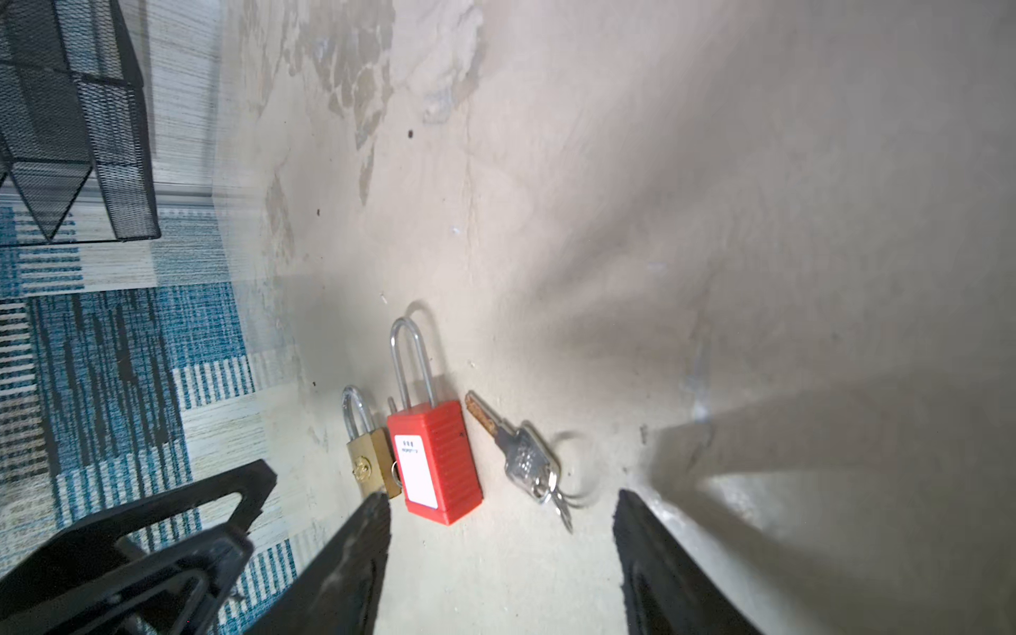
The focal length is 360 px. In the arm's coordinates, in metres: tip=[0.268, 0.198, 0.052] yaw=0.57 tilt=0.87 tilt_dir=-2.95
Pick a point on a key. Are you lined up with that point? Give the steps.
Key: at (531, 464)
Spot straight below the gripper: (580, 461)
Gap right in the picture ~ -0.021 m
Gap up in the picture ~ -0.011 m
Picture right, in the arm's axes = (cos(yaw), sin(yaw)) = (cos(0.57), sin(0.57)) = (0.842, 0.540)
Picture up, in the arm's axes = (-sin(yaw), cos(yaw)) = (-0.540, 0.842)
Move = gap right * picture right + gap up * picture up = -0.021 * (0.842, 0.540) + (-0.011) * (-0.540, 0.842) = (-0.012, -0.021) m
New position = tip + move = (0.268, 0.198) + (-0.012, -0.021) = (0.256, 0.177) m
Length of the move = sqrt((-0.012)**2 + (-0.021)**2) = 0.024 m
Lined up (within 0.02 m)? 0.024 >= 0.02, so no
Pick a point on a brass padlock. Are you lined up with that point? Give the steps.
Brass padlock: at (368, 446)
Spot straight below the gripper: (580, 461)
Gap right in the picture ~ -0.143 m
Gap up in the picture ~ -0.049 m, ignoring height (the point only appears above the landing spot because of the viewpoint)
Picture right, in the arm's axes = (cos(yaw), sin(yaw)) = (cos(0.57), sin(0.57)) = (0.842, 0.540)
Picture up, in the arm's axes = (-sin(yaw), cos(yaw)) = (-0.540, 0.842)
Move = gap right * picture right + gap up * picture up = -0.143 * (0.842, 0.540) + (-0.049) * (-0.540, 0.842) = (-0.094, -0.118) m
New position = tip + move = (0.268, 0.198) + (-0.094, -0.118) = (0.174, 0.080) m
Length of the move = sqrt((-0.094)**2 + (-0.118)**2) = 0.151 m
Lined up (within 0.02 m)? 0.151 >= 0.02, so no
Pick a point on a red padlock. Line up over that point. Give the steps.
Red padlock: at (442, 492)
Spot straight below the gripper: (580, 461)
Gap right in the picture ~ -0.054 m
Gap up in the picture ~ -0.030 m
Picture right, in the arm's axes = (cos(yaw), sin(yaw)) = (cos(0.57), sin(0.57)) = (0.842, 0.540)
Picture up, in the arm's axes = (-sin(yaw), cos(yaw)) = (-0.540, 0.842)
Move = gap right * picture right + gap up * picture up = -0.054 * (0.842, 0.540) + (-0.030) * (-0.540, 0.842) = (-0.029, -0.054) m
New position = tip + move = (0.268, 0.198) + (-0.029, -0.054) = (0.239, 0.144) m
Length of the move = sqrt((-0.029)**2 + (-0.054)**2) = 0.061 m
Lined up already (within 0.02 m)? 0.061 >= 0.02, so no
